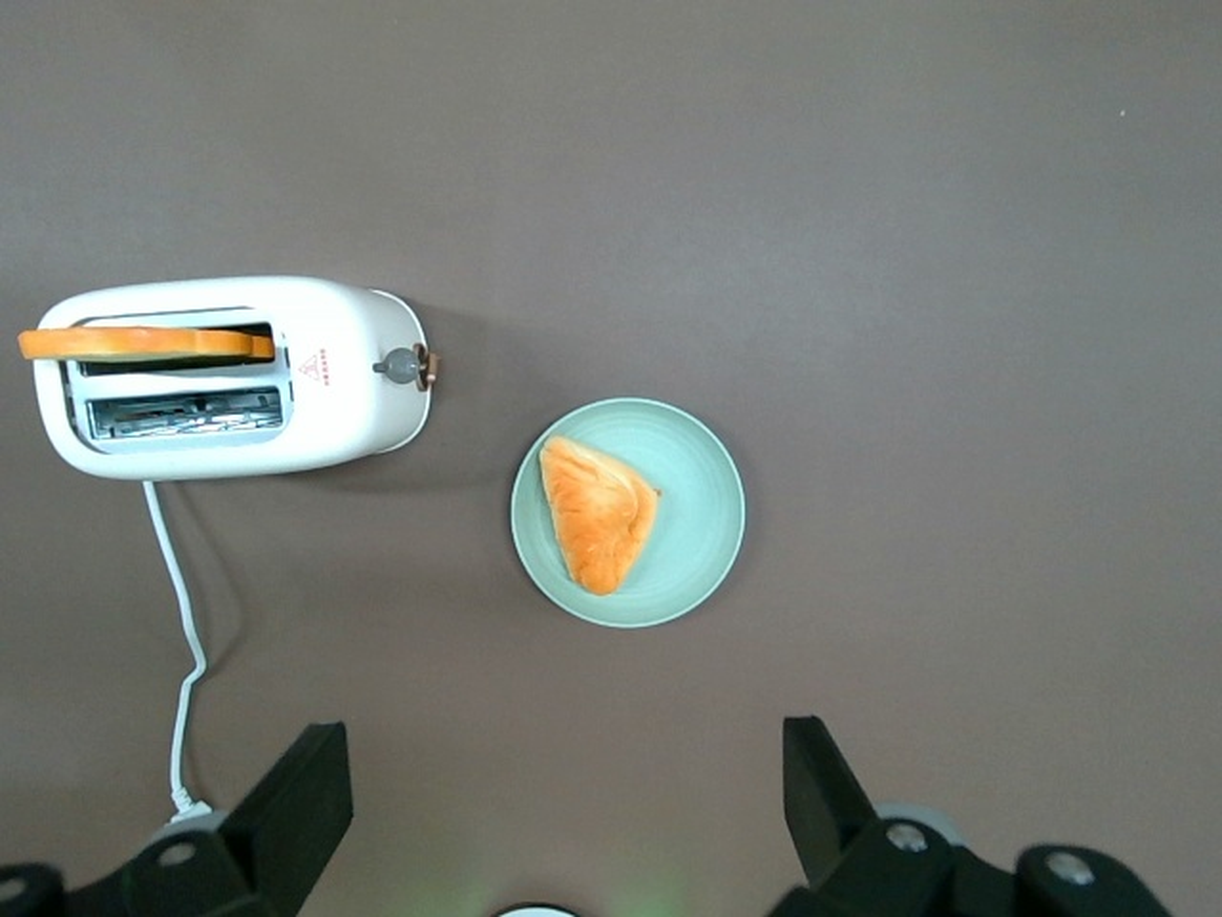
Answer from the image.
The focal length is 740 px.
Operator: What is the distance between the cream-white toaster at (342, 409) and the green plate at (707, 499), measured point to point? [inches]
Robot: Approximately 12.2 in.
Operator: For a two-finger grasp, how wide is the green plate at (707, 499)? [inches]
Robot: It's about 8.0 in across.
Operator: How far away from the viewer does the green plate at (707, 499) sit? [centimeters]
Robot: The camera is 64.1 cm from the green plate at (707, 499).
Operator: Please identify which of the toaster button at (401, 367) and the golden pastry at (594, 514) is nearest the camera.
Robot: The closer one is the toaster button.
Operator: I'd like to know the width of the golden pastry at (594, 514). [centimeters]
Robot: Something like 9.4 cm.
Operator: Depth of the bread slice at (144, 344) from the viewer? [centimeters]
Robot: Roughly 41.9 cm.
